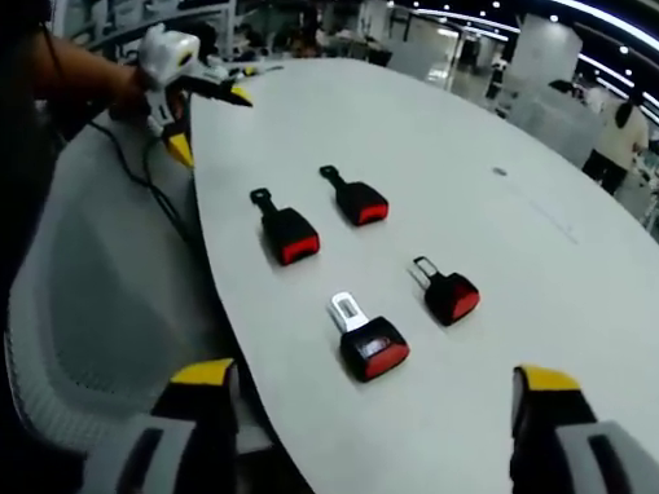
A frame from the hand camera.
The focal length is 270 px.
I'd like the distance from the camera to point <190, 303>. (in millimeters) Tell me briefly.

Looks like 267 millimeters.

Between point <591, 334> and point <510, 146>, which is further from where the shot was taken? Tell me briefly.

That would be point <510, 146>.

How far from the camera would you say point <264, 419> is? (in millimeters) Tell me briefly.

Around 188 millimeters.

